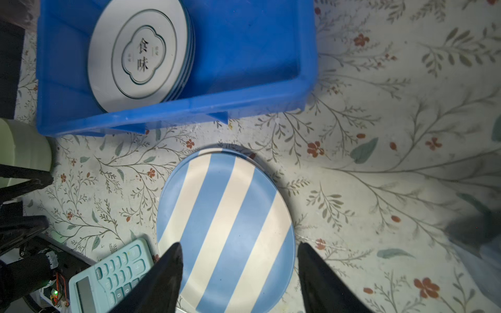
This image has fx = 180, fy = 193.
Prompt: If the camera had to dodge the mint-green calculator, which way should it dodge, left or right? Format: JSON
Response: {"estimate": "right"}

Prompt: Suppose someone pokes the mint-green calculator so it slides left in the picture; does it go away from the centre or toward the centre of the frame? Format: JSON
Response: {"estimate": "away from the centre"}

